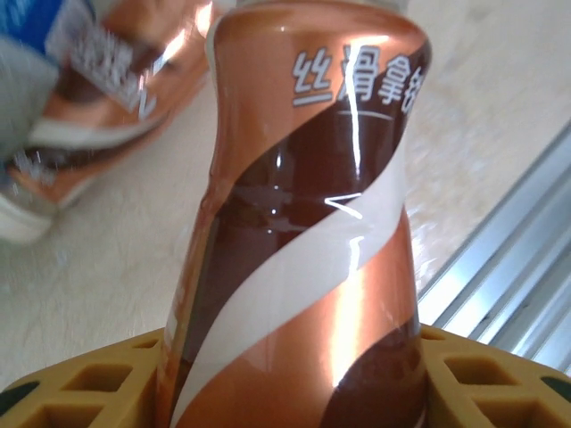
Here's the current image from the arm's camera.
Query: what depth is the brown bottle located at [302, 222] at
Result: approximately 60 millimeters
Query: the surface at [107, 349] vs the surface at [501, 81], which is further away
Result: the surface at [501, 81]
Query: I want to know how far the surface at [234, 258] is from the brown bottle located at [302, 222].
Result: approximately 13 millimeters
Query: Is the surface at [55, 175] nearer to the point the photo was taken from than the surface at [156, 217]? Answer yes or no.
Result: yes
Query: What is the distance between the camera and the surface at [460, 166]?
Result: approximately 268 millimeters
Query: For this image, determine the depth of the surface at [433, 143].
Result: approximately 264 millimeters
